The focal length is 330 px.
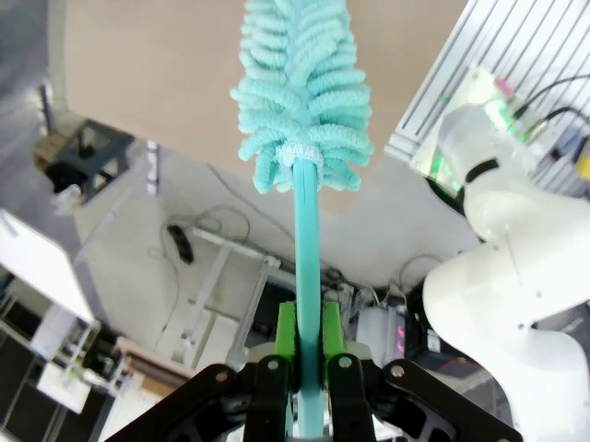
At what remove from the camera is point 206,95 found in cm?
48.4

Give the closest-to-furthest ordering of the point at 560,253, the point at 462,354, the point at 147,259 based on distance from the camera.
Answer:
the point at 560,253 < the point at 462,354 < the point at 147,259

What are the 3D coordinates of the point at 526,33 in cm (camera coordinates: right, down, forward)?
(39.0, -33.2, 40.7)

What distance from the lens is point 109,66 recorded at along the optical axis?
18.40 inches

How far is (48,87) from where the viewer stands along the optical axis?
61.80 inches

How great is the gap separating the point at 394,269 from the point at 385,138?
60.36 inches

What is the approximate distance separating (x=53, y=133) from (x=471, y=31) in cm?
239.6

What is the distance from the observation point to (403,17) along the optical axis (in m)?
0.35

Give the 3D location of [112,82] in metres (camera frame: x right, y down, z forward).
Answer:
(-0.329, -0.256, 0.489)

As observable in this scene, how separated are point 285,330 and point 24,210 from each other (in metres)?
3.71

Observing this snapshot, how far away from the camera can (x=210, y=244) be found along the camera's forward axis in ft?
7.09

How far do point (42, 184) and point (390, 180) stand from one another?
8.854 ft

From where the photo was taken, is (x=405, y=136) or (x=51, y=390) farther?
(x=51, y=390)

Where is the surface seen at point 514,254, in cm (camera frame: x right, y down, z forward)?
(22.6, 2.9, 30.0)

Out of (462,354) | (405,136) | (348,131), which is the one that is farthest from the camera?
(462,354)

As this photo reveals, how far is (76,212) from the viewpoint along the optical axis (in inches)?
91.94

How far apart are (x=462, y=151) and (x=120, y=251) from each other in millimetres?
2751

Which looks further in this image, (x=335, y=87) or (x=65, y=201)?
(x=65, y=201)

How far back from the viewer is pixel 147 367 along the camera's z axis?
153.0cm

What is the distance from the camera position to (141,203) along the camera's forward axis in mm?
2055

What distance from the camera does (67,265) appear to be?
3.391 ft

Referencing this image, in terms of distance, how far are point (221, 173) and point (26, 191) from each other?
7.234 ft

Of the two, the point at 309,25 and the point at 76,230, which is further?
the point at 76,230
